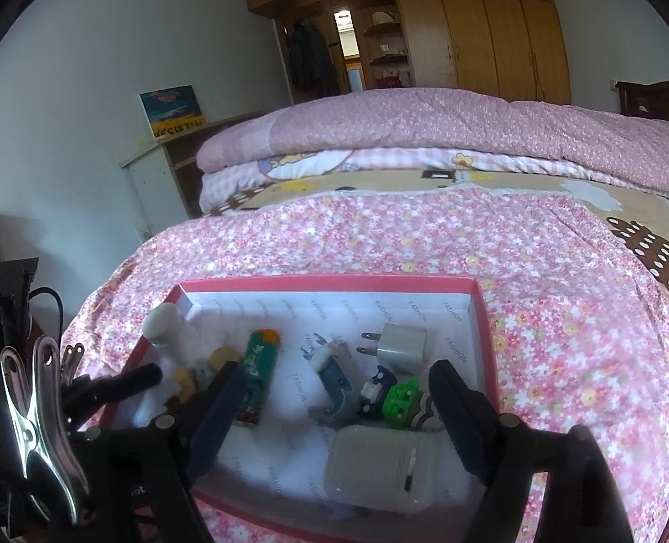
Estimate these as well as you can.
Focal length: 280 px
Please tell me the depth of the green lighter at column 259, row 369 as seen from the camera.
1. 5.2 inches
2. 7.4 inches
2
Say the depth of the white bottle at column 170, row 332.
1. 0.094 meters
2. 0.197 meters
2
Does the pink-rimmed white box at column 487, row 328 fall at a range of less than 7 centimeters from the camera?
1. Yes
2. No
2
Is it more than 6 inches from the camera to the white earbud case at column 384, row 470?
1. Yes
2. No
2
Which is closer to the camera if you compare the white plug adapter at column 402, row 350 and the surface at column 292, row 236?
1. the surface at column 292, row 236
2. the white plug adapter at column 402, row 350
2
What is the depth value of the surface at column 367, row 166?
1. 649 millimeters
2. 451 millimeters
1
